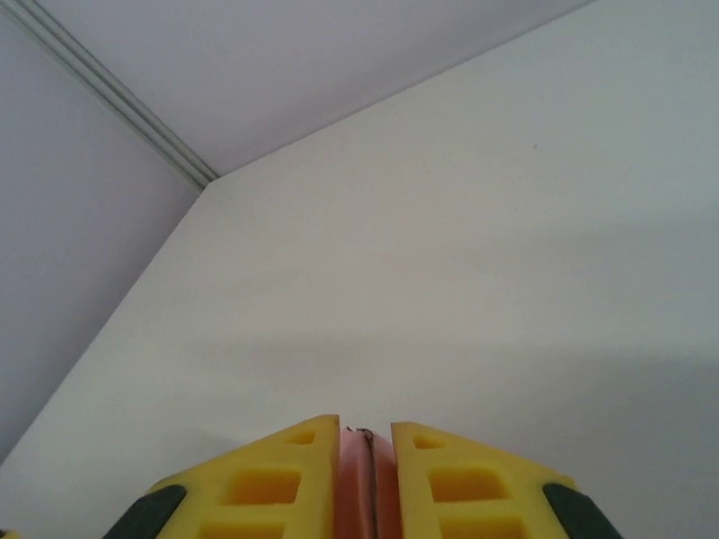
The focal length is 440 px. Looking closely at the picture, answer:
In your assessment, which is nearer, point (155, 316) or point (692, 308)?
point (692, 308)

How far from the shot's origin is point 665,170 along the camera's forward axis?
209 millimetres

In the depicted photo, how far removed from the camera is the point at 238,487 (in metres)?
0.069

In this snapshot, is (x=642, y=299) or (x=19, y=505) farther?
(x=19, y=505)

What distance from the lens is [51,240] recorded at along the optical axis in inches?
24.92

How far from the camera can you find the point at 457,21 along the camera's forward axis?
448 mm

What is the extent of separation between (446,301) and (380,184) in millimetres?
163

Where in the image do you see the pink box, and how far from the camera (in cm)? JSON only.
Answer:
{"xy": [365, 494], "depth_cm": 7.8}

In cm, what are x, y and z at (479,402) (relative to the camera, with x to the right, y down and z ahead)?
(5.2, 5.9, 19.3)

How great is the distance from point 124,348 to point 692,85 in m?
0.563

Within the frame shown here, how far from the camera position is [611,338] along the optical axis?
17.5cm

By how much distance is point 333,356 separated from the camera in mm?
273

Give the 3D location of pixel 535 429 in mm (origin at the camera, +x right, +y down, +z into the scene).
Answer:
(68, 63, 171)

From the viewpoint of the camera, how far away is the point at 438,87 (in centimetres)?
42.9

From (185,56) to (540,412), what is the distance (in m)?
0.652

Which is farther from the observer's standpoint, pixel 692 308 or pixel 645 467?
pixel 692 308

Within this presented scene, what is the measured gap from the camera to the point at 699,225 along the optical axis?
18.2cm

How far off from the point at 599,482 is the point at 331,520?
0.123 meters
